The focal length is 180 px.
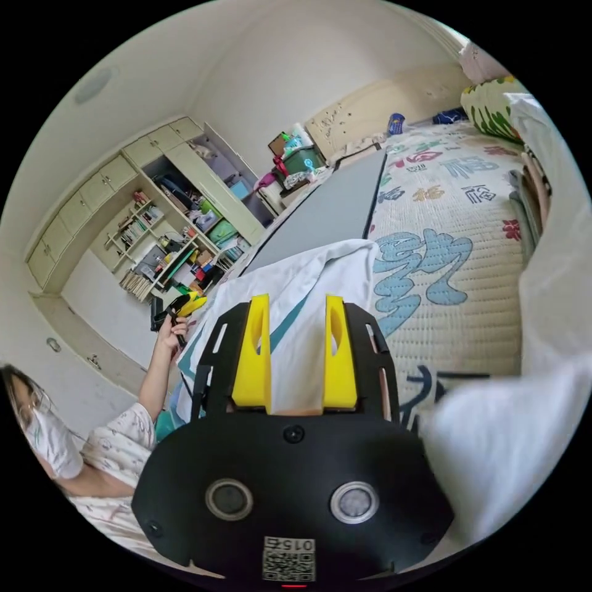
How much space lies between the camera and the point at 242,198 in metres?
3.169

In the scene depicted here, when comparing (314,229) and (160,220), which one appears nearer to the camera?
(314,229)

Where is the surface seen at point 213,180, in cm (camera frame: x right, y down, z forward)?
(-152.6, -227.2, 263.8)

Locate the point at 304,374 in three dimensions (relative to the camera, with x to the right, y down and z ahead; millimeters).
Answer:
(13, 99, 230)

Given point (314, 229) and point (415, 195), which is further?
point (314, 229)

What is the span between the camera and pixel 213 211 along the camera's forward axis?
277.9cm

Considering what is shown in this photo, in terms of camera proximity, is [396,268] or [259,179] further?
[259,179]

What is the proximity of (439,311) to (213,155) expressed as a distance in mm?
4422

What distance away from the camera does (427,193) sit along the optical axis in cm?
30.7

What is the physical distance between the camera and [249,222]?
126.87 inches

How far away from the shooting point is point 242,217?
311.4 centimetres

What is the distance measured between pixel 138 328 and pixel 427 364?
387.4 centimetres

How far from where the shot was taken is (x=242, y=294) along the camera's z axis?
1.780 feet

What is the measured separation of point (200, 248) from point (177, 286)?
802mm

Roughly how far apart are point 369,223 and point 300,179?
222.4 cm

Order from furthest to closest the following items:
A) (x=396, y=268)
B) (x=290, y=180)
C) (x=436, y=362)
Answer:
(x=290, y=180) → (x=396, y=268) → (x=436, y=362)

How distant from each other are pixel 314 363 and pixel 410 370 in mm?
124

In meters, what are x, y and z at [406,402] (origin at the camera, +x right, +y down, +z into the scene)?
(0.116, 0.104, 0.142)

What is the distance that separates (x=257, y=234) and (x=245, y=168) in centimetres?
141.6

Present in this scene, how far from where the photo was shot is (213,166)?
276.7 cm

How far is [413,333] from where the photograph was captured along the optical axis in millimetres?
182

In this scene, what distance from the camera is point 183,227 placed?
2659mm

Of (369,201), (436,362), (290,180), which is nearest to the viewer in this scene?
(436,362)
